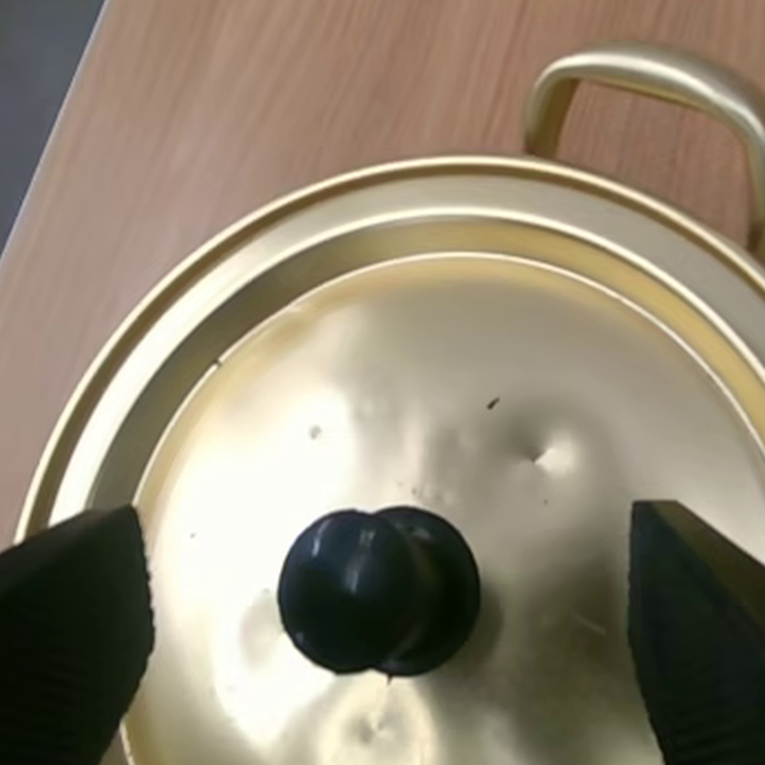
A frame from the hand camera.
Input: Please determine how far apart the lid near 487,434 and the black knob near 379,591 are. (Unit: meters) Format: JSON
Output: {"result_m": 0.04}
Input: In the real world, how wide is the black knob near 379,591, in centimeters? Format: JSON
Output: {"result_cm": 2}
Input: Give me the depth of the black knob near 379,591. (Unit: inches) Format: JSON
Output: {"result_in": 5}
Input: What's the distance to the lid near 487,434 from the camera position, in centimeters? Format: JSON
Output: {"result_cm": 16}
